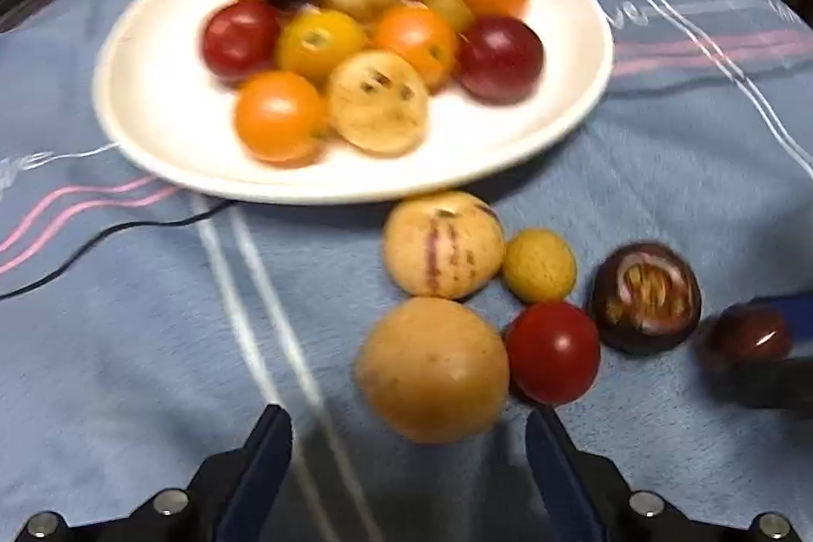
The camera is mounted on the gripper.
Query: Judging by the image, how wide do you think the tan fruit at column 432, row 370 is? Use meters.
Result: My estimate is 0.044 meters.
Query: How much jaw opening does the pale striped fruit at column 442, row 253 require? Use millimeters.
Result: Just about 39 millimeters.
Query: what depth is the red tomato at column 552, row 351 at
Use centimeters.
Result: Approximately 13.0 centimeters.
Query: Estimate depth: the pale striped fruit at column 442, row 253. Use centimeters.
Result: Estimated at 13.9 centimeters.
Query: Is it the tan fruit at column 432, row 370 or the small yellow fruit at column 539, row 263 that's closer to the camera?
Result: The tan fruit is closest.
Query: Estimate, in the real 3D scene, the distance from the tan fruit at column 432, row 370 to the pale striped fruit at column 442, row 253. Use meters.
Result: approx 0.036 meters
